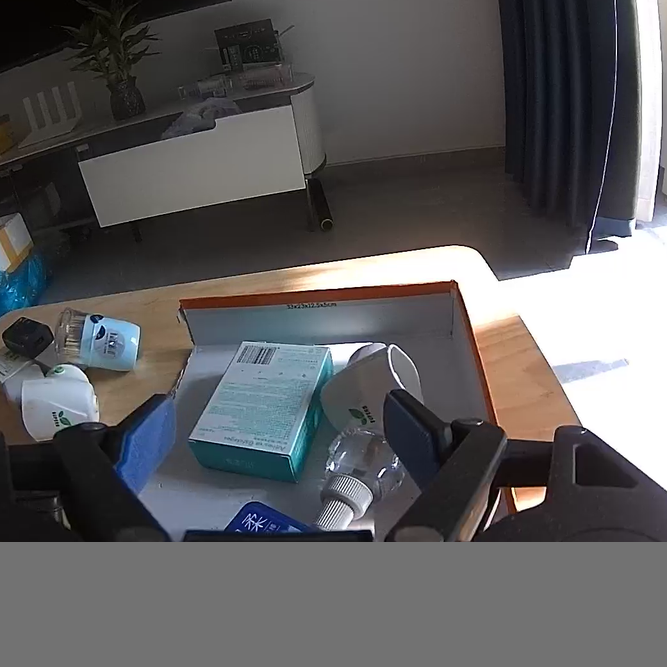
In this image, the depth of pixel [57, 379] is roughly 31.4 centimeters.
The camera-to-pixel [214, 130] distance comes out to 114.1 centimeters.
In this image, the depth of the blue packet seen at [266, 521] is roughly 21.7 centimeters.
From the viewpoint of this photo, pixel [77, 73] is 136.9 centimeters away.
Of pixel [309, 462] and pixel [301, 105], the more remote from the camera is pixel [301, 105].
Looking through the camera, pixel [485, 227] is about 134.1 centimeters away.
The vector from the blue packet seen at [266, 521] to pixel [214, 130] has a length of 107.5 centimeters.
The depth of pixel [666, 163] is 131.9 centimeters.
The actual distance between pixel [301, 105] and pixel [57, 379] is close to 108.6 centimeters.
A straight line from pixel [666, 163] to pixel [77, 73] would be 203.4 centimeters long.
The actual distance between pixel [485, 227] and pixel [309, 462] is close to 117.8 centimeters.
